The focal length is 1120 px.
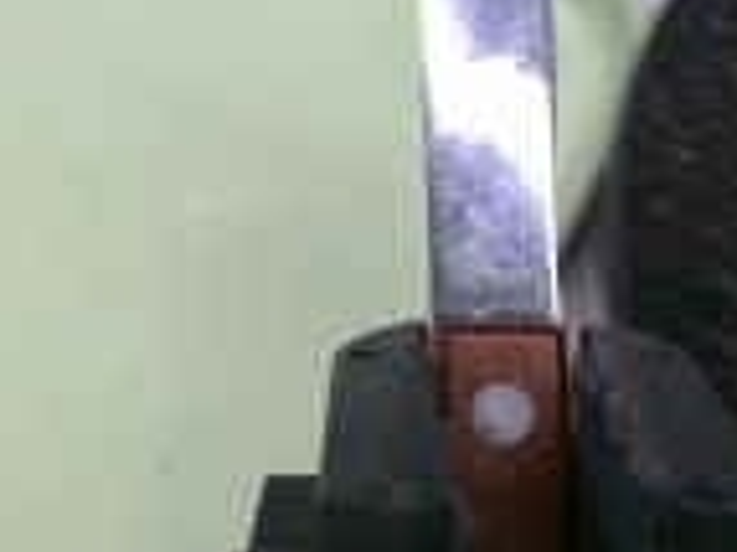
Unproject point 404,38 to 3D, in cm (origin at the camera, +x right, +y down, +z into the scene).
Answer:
(0.7, -4.7, 22.5)

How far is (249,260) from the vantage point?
0.21 meters

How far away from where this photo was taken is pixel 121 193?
222mm

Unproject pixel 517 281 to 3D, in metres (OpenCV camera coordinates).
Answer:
(0.013, 0.001, 0.093)

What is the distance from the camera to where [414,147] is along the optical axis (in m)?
0.21

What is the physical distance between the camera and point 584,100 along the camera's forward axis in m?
0.21

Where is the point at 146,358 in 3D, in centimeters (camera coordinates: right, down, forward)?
(-4.0, 1.5, 20.5)

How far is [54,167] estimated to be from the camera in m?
0.23

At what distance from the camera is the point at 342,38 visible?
228mm

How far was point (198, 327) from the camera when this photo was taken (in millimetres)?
205

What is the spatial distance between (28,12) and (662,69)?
136mm

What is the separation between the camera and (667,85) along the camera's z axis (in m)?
0.19

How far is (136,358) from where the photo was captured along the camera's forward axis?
0.20 m
